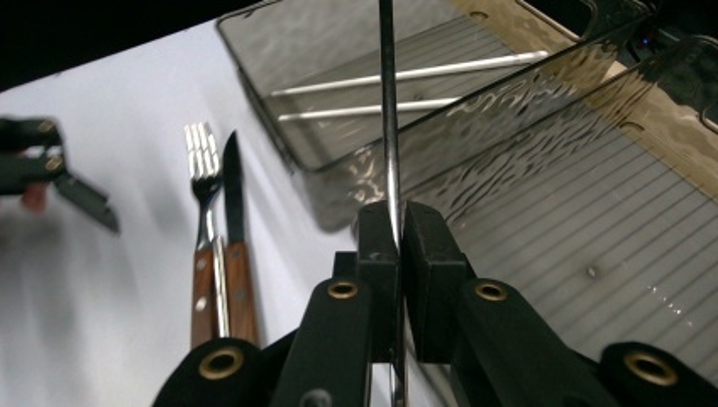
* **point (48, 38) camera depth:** 377 mm
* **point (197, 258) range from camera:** 240 mm
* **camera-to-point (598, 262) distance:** 234 mm
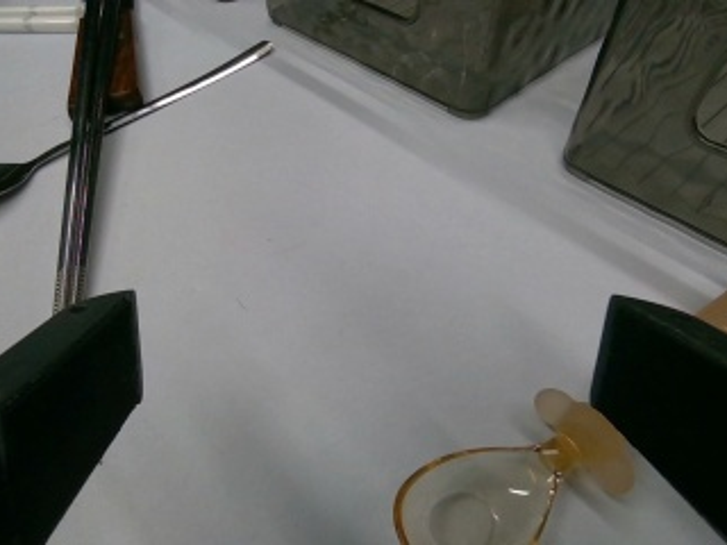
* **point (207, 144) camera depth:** 211 mm
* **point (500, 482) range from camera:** 123 mm
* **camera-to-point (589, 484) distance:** 125 mm
